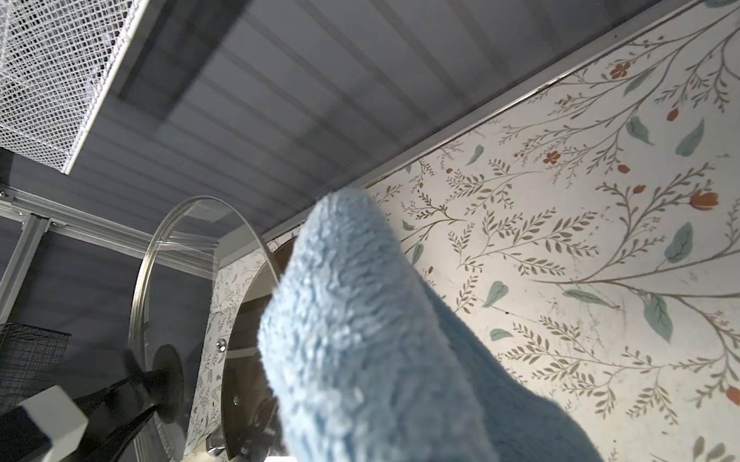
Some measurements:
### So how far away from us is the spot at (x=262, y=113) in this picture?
514 millimeters.

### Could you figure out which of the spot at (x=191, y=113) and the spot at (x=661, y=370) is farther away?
The spot at (x=191, y=113).

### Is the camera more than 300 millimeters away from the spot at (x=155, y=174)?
Yes.

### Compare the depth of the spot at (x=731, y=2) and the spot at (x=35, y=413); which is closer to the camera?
The spot at (x=35, y=413).

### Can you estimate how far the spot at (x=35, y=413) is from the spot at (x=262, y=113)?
411 millimeters.

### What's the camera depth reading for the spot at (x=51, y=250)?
734 millimeters.

